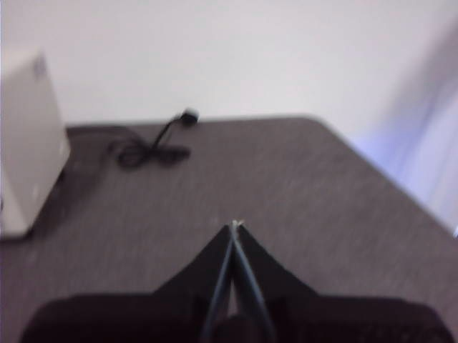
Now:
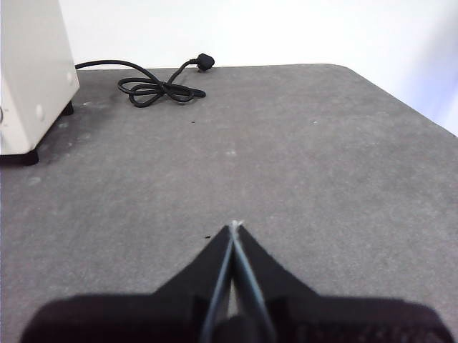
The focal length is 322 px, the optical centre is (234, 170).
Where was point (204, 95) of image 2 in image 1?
[189, 154]
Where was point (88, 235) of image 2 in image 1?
hidden
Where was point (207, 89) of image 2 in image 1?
[191, 147]
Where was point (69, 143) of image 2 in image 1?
[62, 213]
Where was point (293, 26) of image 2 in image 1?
[271, 83]
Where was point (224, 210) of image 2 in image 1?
hidden
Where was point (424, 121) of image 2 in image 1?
[389, 183]
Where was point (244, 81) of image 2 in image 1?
[226, 136]
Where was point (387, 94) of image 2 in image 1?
[357, 151]
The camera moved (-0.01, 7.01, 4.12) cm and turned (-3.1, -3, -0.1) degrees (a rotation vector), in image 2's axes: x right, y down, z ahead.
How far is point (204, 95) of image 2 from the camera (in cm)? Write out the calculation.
Same point in image 1: (189, 154)
Lens distortion: small
With the camera's turn undone = (189, 154) rotated by (3.1, 3, 0.1) degrees = (206, 137)
Shift in y = 137 - 95 = 42 px
Pixels from centre = 137 - 170 = -33 px
Depth = (focal length * move down - pixels from centre * move ahead) / shift = (322 * 7.01 - (-33) * 4.12) / 42 = (2257.22 - (-135.96)) / 42 = 2393.18 / 42 = 57.0 cm
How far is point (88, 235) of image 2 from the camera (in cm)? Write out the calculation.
Same point in image 1: hidden, so can't triangulate
Depth by eye ~ 28.9 cm
